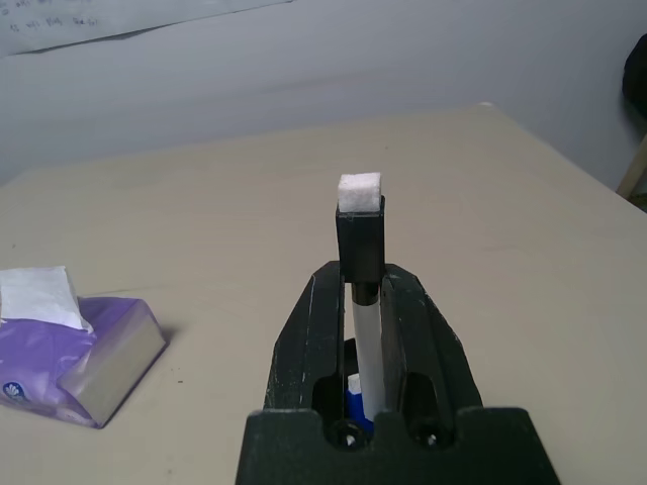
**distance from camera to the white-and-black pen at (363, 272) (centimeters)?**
11.6 centimeters.

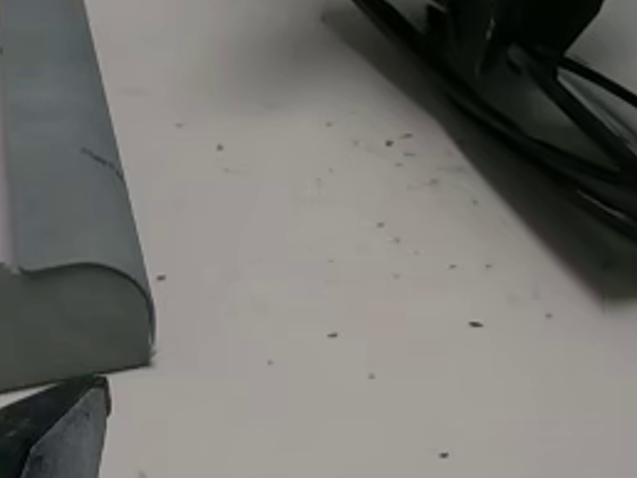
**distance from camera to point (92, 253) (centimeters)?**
16.0 centimeters.

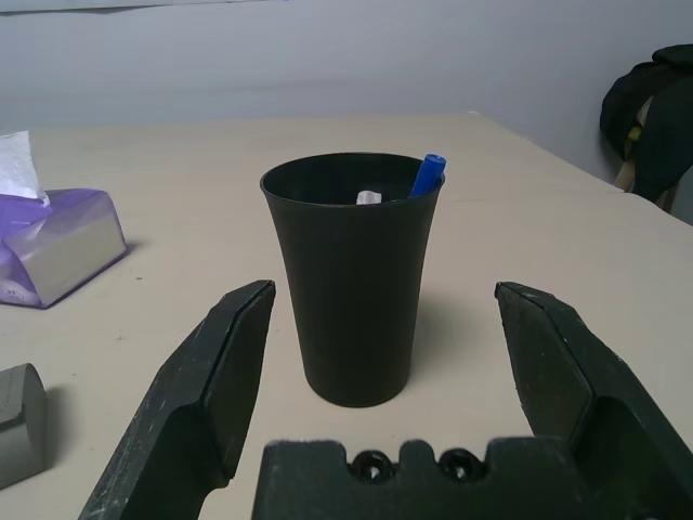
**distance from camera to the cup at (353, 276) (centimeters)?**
18.2 centimeters.

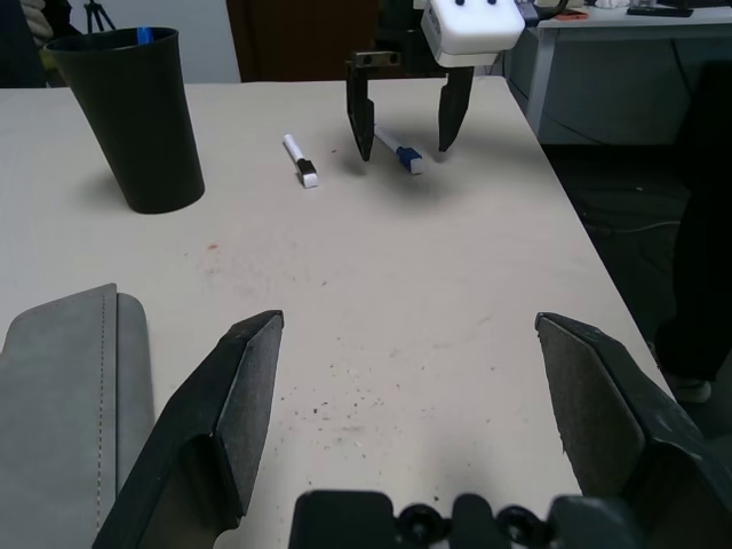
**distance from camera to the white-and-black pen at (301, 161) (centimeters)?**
37.5 centimeters.

